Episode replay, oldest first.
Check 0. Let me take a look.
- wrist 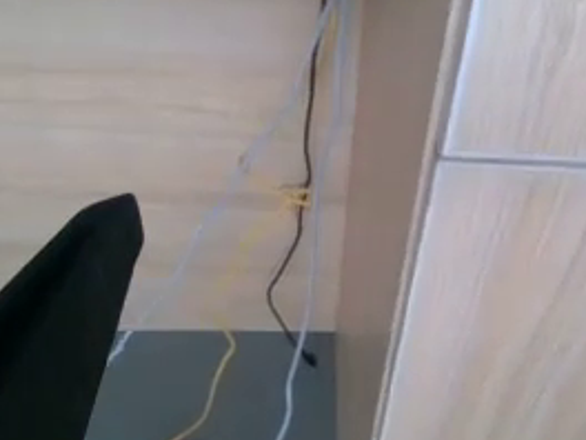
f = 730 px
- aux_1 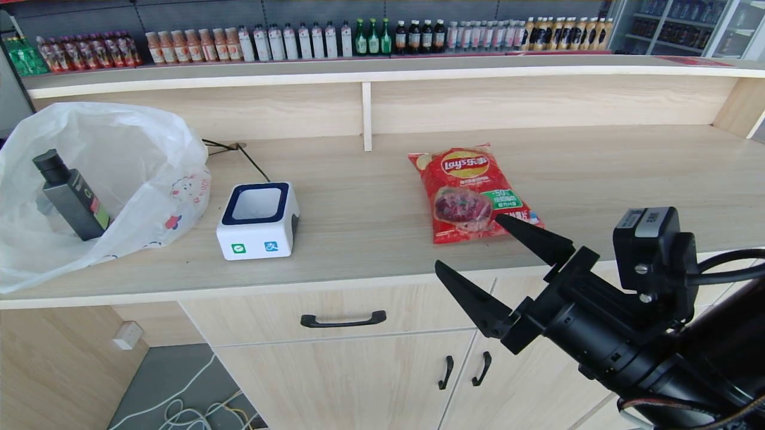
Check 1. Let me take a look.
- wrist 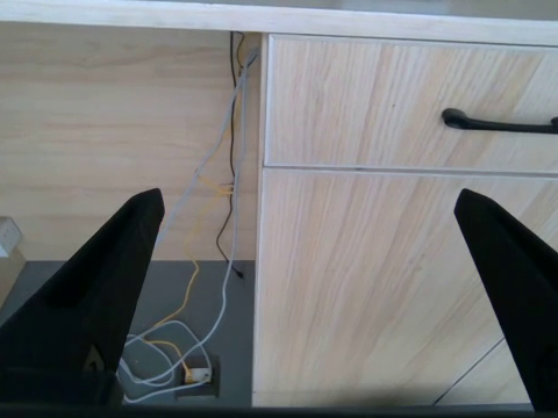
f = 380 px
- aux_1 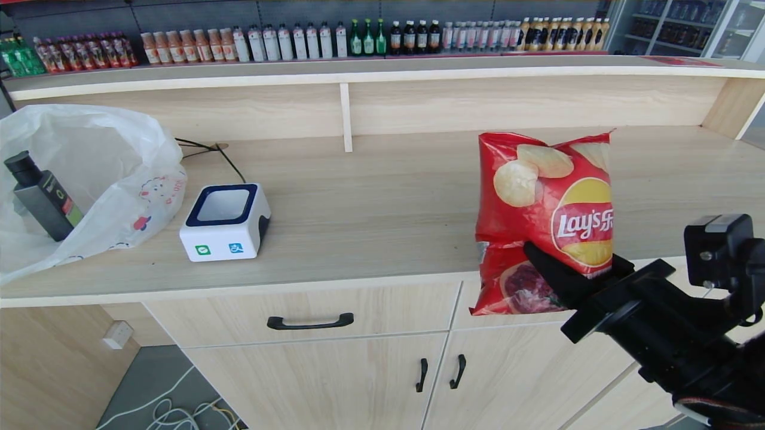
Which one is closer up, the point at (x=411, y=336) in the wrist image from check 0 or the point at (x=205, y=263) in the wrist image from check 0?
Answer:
point at (x=411, y=336) in the wrist image from check 0
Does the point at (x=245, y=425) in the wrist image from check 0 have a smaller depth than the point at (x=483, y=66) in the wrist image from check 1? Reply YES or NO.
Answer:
NO
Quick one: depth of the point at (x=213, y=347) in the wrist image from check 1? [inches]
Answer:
42.0
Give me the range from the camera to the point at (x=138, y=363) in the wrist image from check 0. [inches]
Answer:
47.9
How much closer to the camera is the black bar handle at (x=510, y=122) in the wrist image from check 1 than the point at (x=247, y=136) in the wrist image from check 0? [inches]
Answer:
24.6
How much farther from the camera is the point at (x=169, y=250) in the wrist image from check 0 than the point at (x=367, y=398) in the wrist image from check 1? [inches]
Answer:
13.0
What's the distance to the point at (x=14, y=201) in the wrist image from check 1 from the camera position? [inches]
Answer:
42.7
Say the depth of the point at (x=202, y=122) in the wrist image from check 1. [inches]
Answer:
34.8
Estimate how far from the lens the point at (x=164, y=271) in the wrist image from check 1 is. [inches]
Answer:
47.6
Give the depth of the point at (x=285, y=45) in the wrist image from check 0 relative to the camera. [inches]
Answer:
34.3
